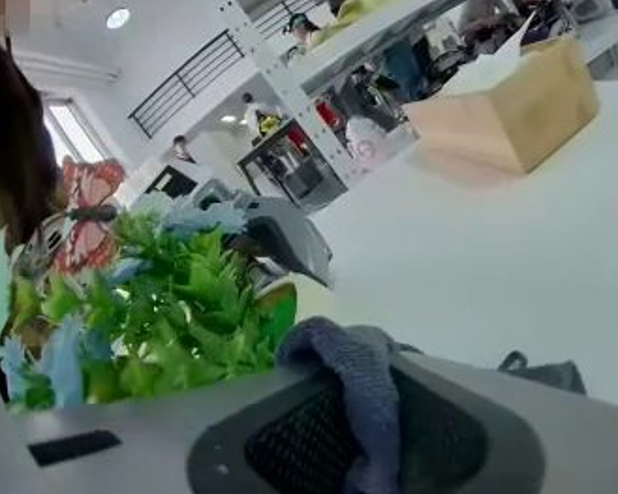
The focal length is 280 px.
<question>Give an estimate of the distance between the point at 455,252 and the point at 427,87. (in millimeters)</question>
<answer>Approx. 1011 mm</answer>
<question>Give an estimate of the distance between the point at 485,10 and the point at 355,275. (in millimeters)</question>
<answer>Approx. 3314 mm</answer>
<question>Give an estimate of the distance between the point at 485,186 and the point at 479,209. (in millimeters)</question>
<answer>Approx. 33 mm</answer>
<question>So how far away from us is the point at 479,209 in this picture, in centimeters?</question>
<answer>Approx. 21.0 cm</answer>
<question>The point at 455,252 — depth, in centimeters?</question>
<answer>Approx. 19.9 cm</answer>
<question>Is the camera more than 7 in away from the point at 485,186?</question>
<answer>Yes</answer>
